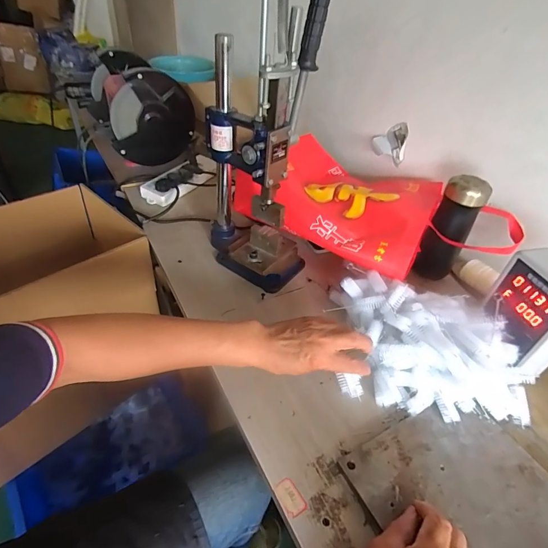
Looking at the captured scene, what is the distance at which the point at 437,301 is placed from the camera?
551 mm

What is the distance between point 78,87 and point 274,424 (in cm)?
154.2

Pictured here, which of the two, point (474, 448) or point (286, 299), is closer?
point (474, 448)

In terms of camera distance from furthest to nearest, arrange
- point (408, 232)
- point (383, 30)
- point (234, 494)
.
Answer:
point (383, 30)
point (408, 232)
point (234, 494)

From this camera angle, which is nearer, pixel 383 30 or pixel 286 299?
pixel 286 299

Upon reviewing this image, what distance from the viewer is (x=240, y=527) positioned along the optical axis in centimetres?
55.0

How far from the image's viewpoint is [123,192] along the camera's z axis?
2.912 feet

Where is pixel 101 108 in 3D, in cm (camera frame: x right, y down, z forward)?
(-52.8, -50.7, 105.5)

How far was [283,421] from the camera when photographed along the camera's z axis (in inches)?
18.70

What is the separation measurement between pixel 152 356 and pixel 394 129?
0.790 meters

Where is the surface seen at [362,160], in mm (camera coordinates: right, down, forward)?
(254, -329, 1020)

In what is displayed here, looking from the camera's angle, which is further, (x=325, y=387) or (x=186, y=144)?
(x=186, y=144)

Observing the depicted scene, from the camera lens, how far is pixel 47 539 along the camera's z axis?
1.441 ft

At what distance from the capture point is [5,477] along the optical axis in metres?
0.739

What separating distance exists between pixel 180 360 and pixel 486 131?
69.8cm

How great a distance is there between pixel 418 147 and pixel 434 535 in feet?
2.521

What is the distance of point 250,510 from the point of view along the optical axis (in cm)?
56.3

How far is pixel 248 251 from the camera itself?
0.691 meters

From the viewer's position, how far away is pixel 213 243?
0.747 m

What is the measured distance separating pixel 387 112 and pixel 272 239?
501 millimetres

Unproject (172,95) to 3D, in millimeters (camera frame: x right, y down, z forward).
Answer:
(-261, -458, 886)

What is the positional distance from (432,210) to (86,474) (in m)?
1.126

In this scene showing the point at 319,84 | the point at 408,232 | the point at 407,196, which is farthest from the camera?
the point at 319,84
